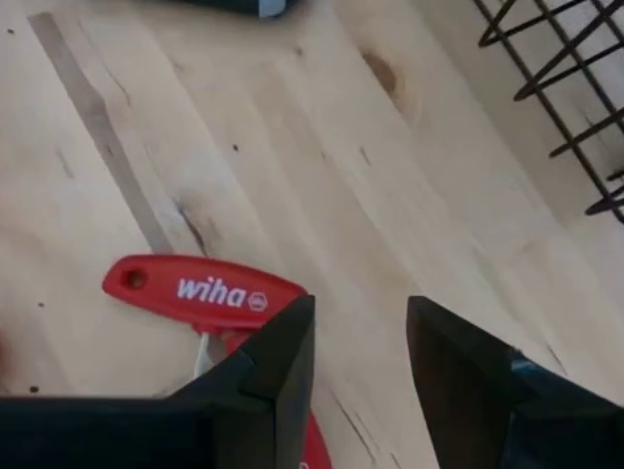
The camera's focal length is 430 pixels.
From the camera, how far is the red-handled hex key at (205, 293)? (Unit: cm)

15.7 cm

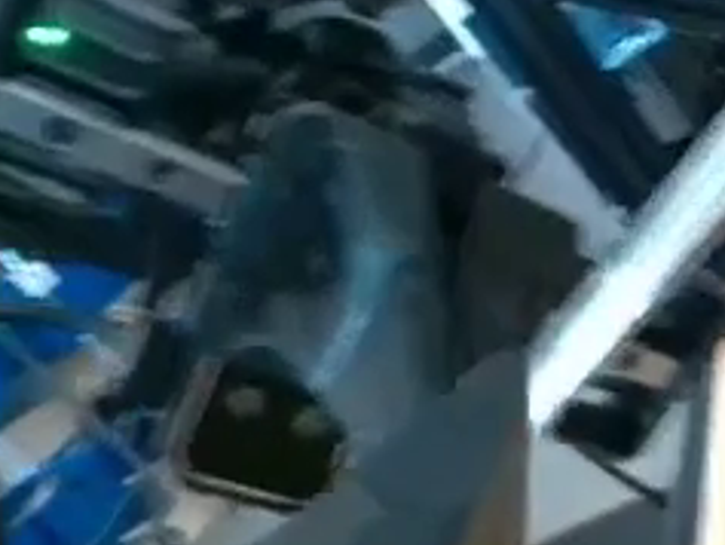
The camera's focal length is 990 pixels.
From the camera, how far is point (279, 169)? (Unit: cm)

19.9 cm

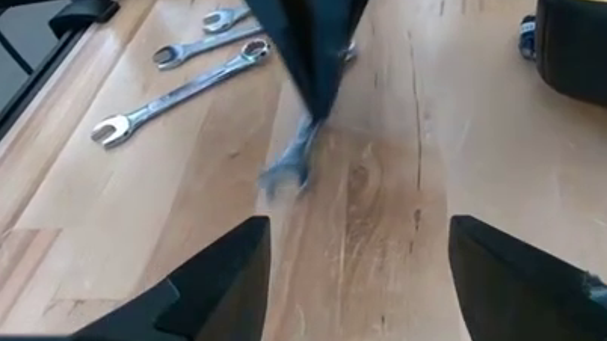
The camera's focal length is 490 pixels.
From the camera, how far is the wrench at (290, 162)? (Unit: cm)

24.7 cm

